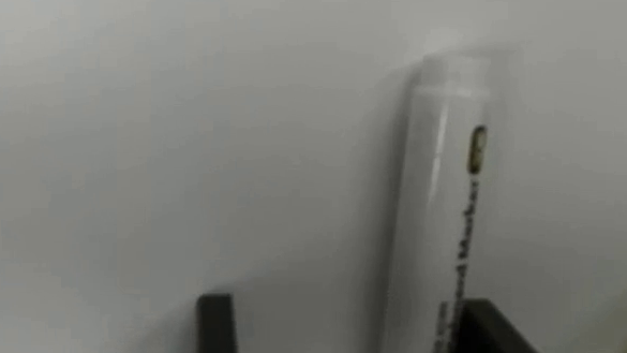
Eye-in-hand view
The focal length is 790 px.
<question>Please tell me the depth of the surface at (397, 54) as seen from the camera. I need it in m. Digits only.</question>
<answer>0.166</answer>
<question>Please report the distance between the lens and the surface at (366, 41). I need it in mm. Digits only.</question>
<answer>164</answer>
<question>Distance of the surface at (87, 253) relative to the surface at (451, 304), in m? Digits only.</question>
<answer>0.076</answer>
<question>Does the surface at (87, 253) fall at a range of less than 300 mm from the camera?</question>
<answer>yes</answer>
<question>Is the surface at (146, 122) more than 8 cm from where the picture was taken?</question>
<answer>yes</answer>
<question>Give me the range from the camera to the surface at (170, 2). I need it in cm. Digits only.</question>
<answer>15.6</answer>
